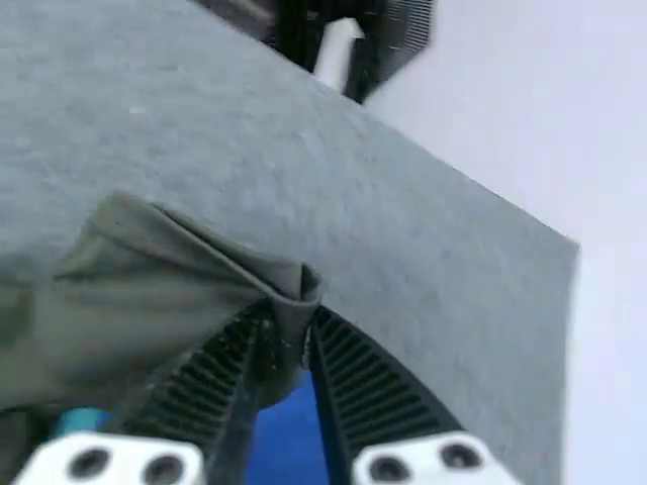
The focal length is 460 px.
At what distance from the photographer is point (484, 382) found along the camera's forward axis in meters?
0.42

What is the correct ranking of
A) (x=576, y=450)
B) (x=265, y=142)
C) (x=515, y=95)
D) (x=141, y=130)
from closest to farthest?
(x=141, y=130), (x=265, y=142), (x=576, y=450), (x=515, y=95)

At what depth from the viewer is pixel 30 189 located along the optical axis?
281 millimetres

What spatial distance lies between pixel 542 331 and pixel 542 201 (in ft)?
0.56

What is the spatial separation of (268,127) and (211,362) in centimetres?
29.2

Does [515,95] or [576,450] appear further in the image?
[515,95]

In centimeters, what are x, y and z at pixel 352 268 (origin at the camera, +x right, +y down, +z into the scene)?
(2.9, 2.7, 38.0)

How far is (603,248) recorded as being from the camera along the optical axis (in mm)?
491

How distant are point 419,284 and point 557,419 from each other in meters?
0.21

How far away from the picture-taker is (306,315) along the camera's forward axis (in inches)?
4.93

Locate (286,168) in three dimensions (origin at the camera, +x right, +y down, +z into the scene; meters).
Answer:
(-0.025, -0.055, 0.369)

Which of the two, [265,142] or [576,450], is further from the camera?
[576,450]

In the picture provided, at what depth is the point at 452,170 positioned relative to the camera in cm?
45.4

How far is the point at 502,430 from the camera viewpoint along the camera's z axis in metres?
0.42

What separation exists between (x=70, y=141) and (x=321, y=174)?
0.18 meters

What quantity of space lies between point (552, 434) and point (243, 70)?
0.44 metres

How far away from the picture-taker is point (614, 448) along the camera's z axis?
16.67 inches

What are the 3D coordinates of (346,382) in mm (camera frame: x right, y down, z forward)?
(6, 31, 97)

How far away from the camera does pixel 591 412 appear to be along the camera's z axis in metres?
0.45

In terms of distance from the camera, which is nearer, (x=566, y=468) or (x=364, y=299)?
(x=364, y=299)

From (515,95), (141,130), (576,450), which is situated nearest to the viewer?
(141,130)

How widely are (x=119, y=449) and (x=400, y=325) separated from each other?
339 millimetres

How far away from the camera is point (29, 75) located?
29.4 cm
